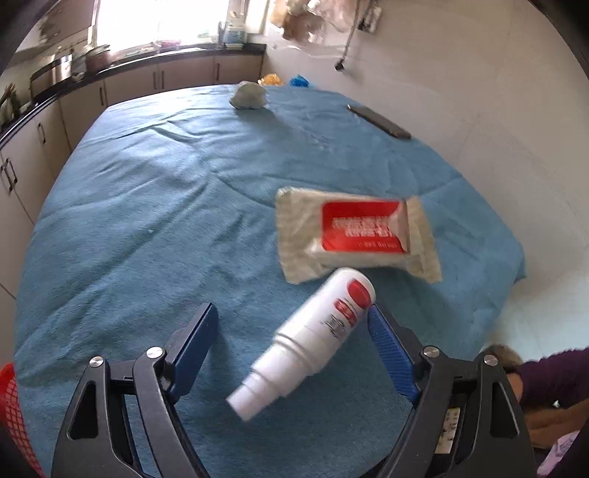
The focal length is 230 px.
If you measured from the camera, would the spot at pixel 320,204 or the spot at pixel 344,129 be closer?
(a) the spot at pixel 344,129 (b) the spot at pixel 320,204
(b)
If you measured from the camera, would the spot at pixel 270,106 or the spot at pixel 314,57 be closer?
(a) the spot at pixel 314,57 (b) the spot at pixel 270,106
(b)
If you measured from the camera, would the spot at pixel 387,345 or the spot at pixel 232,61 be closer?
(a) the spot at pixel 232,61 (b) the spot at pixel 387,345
(b)
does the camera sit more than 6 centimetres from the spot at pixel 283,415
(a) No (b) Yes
(b)
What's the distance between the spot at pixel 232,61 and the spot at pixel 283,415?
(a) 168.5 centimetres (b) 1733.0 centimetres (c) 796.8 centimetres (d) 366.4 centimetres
(a)
